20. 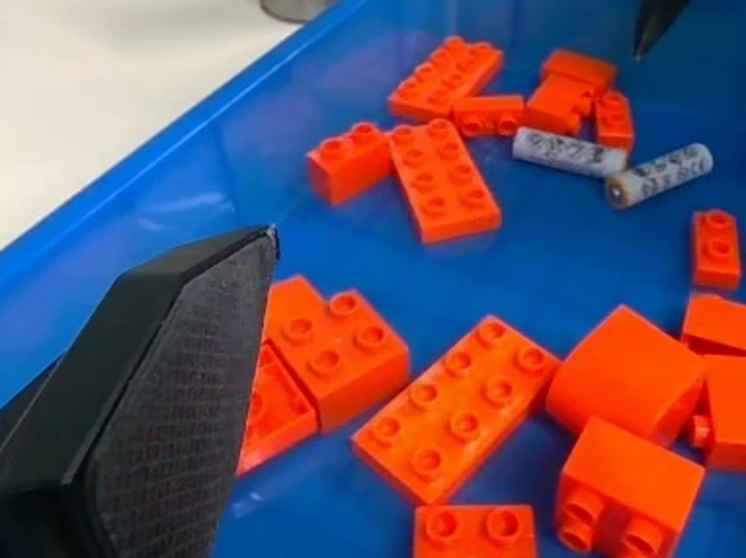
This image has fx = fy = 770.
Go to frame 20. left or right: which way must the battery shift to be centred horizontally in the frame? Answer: Left.
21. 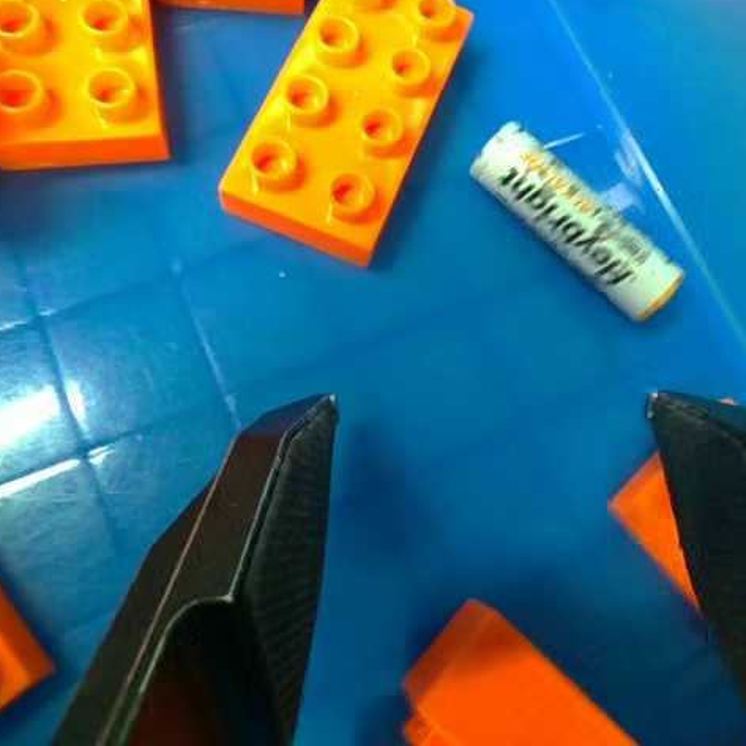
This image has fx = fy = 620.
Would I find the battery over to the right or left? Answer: Right.
